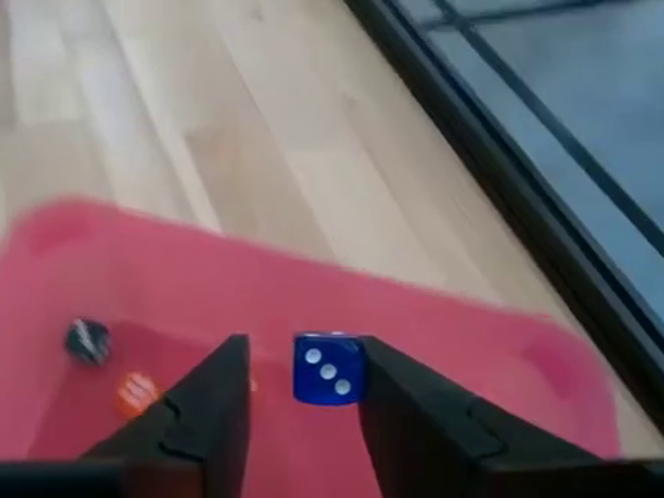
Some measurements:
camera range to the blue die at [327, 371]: 10 centimeters
